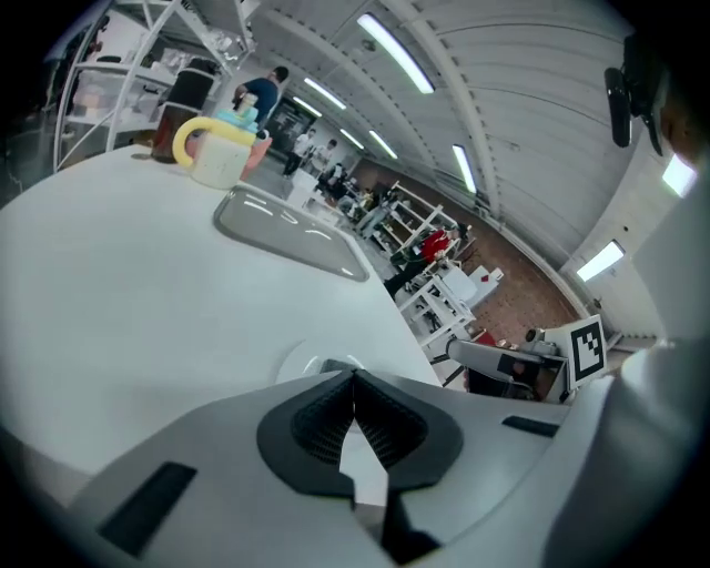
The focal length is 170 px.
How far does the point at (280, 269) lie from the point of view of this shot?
0.257 m

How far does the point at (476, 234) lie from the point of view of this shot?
3.413 m

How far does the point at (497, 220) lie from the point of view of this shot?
3.096 m

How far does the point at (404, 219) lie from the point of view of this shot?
4.459 m

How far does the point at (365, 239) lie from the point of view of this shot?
4.558 m

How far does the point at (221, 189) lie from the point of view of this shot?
0.293 m

